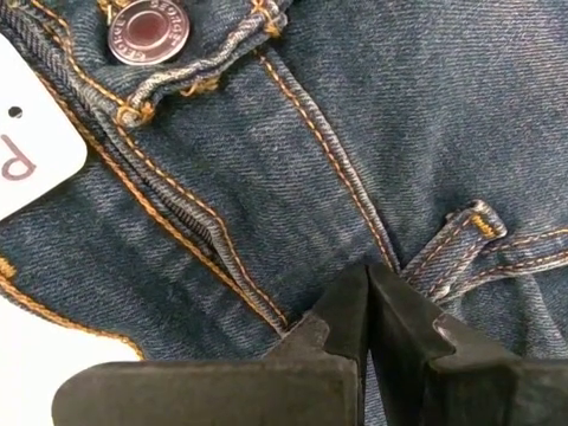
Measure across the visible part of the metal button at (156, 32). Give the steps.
Real size ≈ 1.9 cm
Endpoints: (109, 32), (188, 32)
Size in the image = 188 − 109 = 79 px
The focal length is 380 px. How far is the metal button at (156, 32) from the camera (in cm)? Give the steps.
Depth = focal length × real size ÷ size in the image = 380 × 1.9 ÷ 79 = 9.1 cm
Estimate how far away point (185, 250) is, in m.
0.10
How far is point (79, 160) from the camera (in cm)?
9.3
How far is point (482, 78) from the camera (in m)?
0.11
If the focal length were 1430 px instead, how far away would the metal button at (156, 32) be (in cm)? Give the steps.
Depth = focal length × real size ÷ size in the image = 1430 × 1.9 ÷ 79 = 34.4 cm
